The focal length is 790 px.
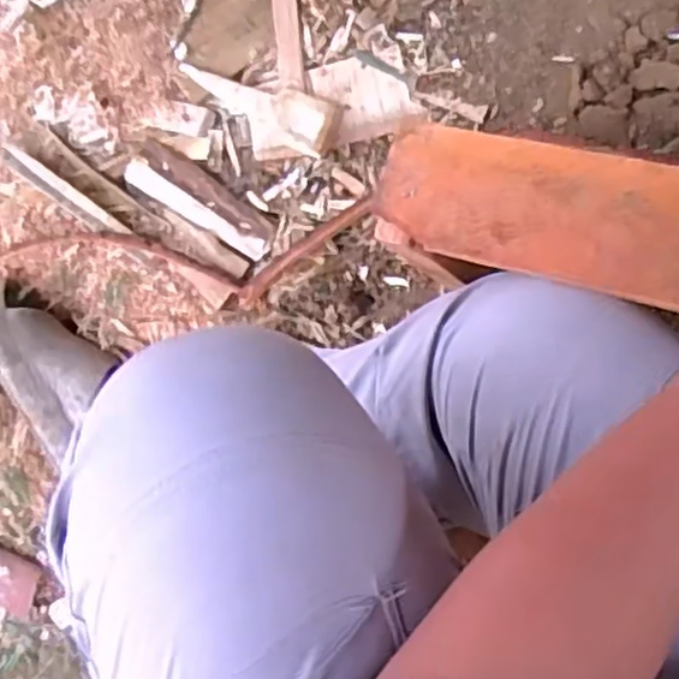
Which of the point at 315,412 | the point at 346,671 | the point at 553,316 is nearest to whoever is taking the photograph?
the point at 346,671

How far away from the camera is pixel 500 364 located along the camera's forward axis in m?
0.51

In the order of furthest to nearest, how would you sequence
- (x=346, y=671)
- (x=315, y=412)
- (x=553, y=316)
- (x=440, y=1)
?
(x=440, y=1), (x=553, y=316), (x=315, y=412), (x=346, y=671)

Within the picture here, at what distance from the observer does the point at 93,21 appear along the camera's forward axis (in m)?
0.79

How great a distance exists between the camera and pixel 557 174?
0.53 metres

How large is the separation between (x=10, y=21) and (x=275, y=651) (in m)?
0.70

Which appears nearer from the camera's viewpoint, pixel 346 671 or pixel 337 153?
pixel 346 671

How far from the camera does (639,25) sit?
66.9cm

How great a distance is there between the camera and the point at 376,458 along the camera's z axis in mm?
373

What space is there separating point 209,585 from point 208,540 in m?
0.02

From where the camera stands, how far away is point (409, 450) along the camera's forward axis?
1.903 ft

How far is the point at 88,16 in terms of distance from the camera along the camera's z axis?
31.02 inches

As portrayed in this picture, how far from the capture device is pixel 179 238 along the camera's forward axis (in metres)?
0.82

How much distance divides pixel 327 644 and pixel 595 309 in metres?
0.28

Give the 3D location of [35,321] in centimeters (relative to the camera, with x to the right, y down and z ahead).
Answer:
(-30.1, -1.8, 83.8)

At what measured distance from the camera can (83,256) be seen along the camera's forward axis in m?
0.85

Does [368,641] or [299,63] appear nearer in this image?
[368,641]

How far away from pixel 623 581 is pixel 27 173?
2.286 ft

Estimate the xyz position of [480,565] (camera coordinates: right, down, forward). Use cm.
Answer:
(5.8, 9.3, 32.2)

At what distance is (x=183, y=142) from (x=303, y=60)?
0.14 metres

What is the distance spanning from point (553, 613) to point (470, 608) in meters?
0.03

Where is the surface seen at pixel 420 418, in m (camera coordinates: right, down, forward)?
(0.060, 0.058, 0.575)

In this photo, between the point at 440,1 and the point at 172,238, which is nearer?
the point at 440,1
